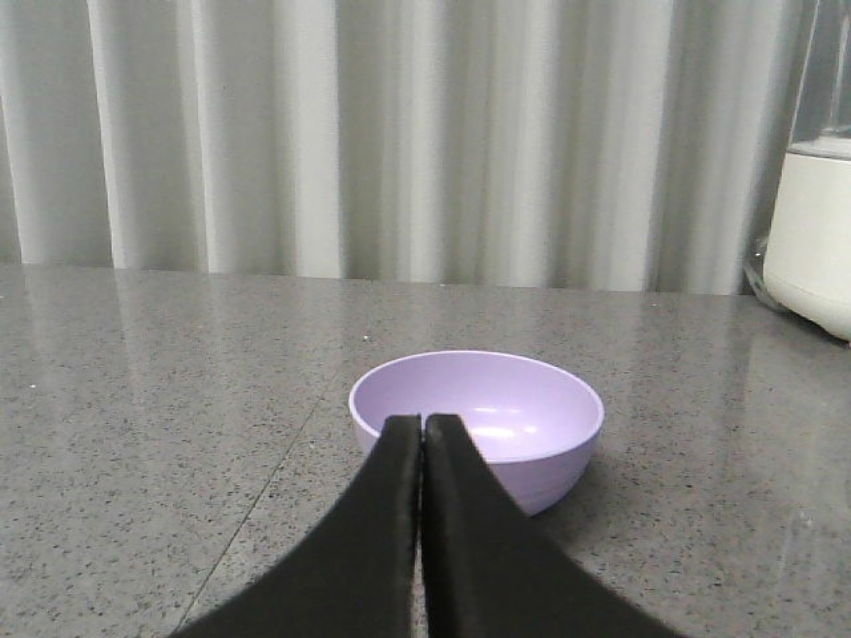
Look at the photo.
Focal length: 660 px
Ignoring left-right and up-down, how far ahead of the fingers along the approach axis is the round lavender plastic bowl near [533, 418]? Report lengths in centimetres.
Around 23.4 centimetres to go.
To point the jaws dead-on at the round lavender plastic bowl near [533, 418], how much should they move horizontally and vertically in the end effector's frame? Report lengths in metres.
You'd move 0.066 metres right and 0.134 metres down.
